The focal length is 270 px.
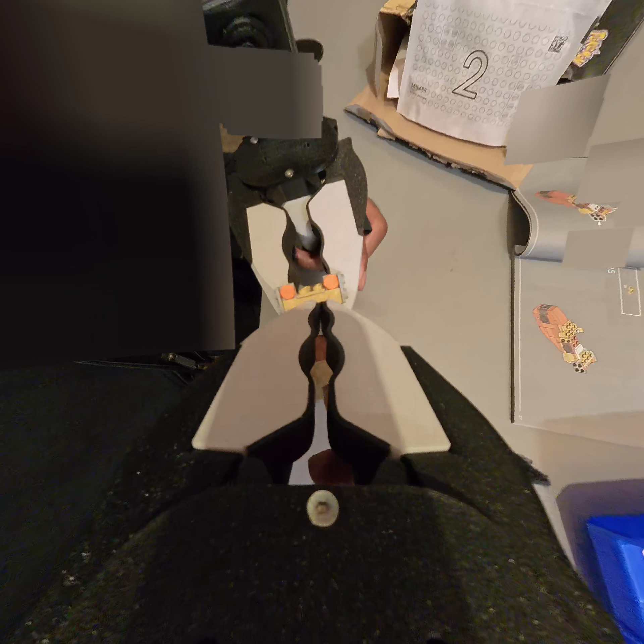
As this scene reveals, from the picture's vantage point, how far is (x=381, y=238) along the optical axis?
0.22 metres

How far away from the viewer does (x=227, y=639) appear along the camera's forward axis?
0.04 meters

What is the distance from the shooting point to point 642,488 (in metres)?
0.24

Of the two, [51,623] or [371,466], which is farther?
[371,466]

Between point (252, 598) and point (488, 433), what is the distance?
0.06 m

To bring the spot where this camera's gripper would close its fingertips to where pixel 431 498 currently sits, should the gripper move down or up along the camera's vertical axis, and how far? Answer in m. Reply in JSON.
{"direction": "down", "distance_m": 0.043}

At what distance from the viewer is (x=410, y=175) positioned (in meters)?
0.35

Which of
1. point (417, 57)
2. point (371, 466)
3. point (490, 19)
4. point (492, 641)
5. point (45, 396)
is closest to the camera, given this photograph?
point (492, 641)

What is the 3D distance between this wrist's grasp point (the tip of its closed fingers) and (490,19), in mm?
358

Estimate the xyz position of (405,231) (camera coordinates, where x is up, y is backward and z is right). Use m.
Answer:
(0.112, -0.333, 0.102)

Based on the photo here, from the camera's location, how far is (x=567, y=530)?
237 millimetres

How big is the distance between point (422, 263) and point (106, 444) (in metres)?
0.34

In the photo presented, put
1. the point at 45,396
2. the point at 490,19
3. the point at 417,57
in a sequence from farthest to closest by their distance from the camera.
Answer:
the point at 417,57 > the point at 490,19 > the point at 45,396

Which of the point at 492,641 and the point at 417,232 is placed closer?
the point at 492,641

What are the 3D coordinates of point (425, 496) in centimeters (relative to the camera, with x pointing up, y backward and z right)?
(-3.3, -5.2, 2.0)

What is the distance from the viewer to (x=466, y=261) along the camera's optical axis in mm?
315

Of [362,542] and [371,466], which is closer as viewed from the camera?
[362,542]

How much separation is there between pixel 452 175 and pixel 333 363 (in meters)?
0.36

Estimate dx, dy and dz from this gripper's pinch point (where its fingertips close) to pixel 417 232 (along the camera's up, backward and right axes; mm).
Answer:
(100, -187, 117)

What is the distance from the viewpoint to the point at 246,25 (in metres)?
0.12

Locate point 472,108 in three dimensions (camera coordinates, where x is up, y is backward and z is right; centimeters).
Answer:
(25.6, -32.4, 18.0)

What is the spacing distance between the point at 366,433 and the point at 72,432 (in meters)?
0.21

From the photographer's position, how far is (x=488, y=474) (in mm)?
59

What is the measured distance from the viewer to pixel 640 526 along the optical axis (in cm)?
20.6

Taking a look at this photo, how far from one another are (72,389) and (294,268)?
16.7 centimetres

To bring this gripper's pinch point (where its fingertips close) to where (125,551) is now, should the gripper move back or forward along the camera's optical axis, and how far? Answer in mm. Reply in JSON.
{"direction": "back", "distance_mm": 100}

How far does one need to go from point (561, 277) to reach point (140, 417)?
1.421ft
